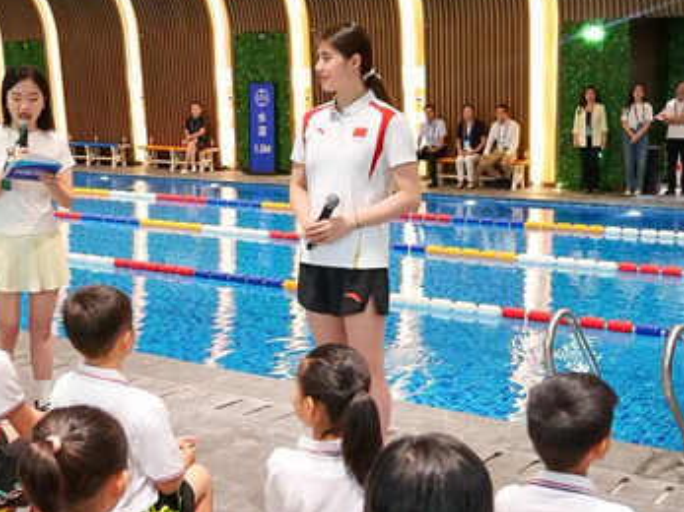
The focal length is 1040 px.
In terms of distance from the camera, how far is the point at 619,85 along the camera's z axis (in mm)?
17515

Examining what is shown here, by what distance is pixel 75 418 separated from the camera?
2.16 meters

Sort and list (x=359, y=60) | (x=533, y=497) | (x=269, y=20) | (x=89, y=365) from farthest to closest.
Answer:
(x=269, y=20) → (x=359, y=60) → (x=89, y=365) → (x=533, y=497)

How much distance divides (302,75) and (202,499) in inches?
743

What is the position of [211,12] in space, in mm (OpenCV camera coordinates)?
(-2859, -5341, 22931)

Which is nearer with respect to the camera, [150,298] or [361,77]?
[361,77]

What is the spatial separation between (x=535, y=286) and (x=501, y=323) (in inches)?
59.8

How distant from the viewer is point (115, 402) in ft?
10.4

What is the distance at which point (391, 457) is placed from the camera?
6.26ft

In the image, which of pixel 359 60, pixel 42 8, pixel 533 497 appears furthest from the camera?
pixel 42 8

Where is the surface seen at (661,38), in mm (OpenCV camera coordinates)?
(5549, -3781, 18177)

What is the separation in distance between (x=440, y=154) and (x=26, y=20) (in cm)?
1312

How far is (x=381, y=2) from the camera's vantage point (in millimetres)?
20033

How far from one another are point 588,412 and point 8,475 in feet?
6.70

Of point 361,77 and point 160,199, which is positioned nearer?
point 361,77

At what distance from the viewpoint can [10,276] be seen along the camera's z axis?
17.2ft

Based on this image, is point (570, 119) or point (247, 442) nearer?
point (247, 442)

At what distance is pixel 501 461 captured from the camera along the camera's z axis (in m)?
4.78

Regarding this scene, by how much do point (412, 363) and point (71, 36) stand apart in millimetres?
20389

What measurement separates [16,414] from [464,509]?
225 centimetres

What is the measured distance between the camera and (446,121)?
1967 centimetres

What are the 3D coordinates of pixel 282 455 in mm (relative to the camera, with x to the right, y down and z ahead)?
(-157, 531, 2748)

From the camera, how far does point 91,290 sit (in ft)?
11.4
